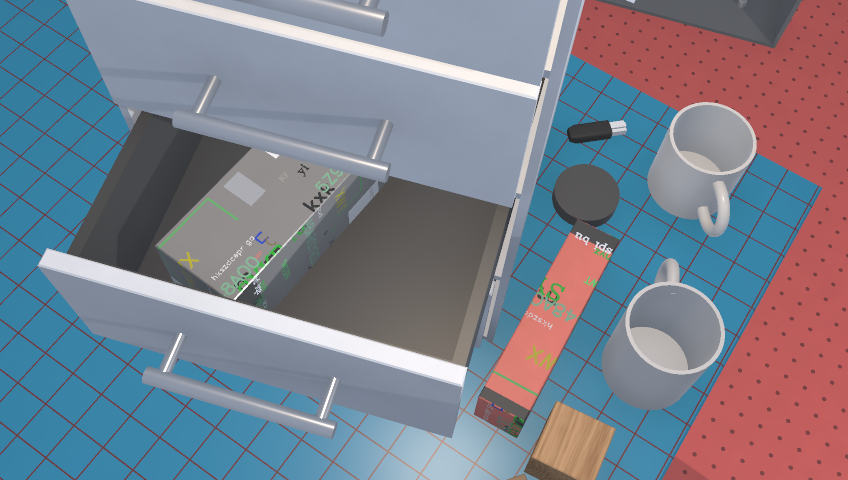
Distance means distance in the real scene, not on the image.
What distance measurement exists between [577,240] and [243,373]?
0.303 meters

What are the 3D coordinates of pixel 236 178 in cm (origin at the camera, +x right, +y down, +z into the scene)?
(-12.5, -4.1, 60.6)

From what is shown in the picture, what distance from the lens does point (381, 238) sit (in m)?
0.661

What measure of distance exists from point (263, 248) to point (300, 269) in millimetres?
55

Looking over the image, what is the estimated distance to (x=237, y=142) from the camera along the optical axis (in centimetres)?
49.1

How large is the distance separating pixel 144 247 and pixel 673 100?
1525mm

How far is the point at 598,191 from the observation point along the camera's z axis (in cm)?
81.6

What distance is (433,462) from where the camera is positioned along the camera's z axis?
2.349ft

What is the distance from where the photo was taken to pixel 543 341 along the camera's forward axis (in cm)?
71.2

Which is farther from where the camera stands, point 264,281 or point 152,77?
point 264,281

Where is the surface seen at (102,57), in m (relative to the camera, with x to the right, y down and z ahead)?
(-0.185, -0.105, 0.523)

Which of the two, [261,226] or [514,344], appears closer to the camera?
[261,226]

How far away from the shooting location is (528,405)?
0.689 m

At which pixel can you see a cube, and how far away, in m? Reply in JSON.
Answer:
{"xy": [569, 446], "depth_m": 0.675}

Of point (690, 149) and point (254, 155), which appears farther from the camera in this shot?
point (690, 149)

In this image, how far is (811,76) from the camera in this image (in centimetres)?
198.5

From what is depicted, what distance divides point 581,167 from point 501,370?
0.225 m

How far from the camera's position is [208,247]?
0.582 m
